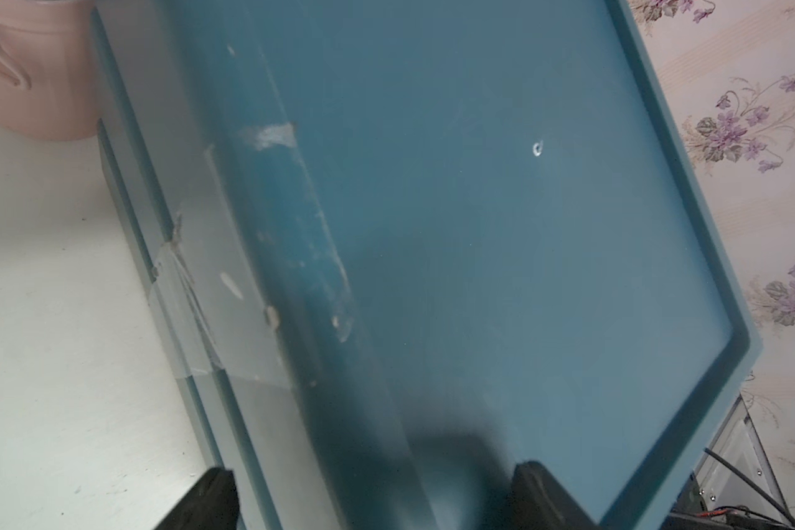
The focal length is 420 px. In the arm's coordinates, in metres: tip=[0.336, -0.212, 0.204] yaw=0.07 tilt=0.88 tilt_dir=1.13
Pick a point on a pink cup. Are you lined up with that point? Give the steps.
Pink cup: pixel (15, 45)
Going straight down, the gripper lands at: (376, 484)
Offset right in the picture: about -0.108 m
Offset up in the picture: about 0.148 m
Picture right, in the arm's axes = (cos(yaw), sin(yaw)) = (cos(0.07), sin(0.07)) = (0.998, 0.070)
Picture up, in the arm's axes = (-sin(yaw), cos(yaw)) = (-0.070, 0.998)
Move = offset right * picture right + offset up * picture up = -0.108 * (0.998, 0.070) + 0.148 * (-0.070, 0.998) = (-0.118, 0.140) m
New position = tip + move = (0.336, -0.212) + (-0.118, 0.140) = (0.218, -0.072) m
Length of the move = sqrt((-0.118)^2 + 0.140^2) = 0.183 m
Lined up (within 0.02 m)? 0.183 >= 0.02, so no
